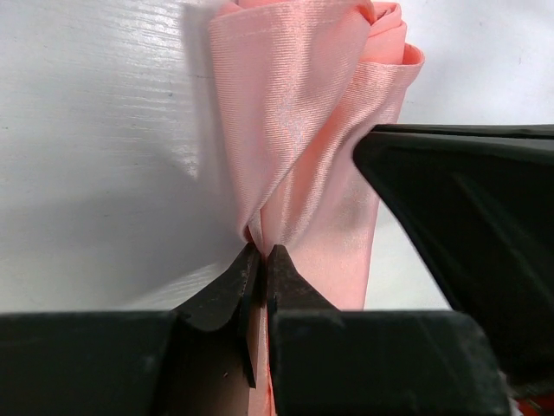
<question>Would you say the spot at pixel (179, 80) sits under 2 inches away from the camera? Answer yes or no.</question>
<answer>no</answer>
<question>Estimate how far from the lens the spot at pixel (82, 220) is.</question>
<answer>around 4.4 inches</answer>
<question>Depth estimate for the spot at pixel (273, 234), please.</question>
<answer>around 5.3 inches</answer>
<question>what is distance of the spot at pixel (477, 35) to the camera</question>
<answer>around 7.3 inches</answer>
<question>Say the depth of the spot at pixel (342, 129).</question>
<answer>around 5.0 inches</answer>
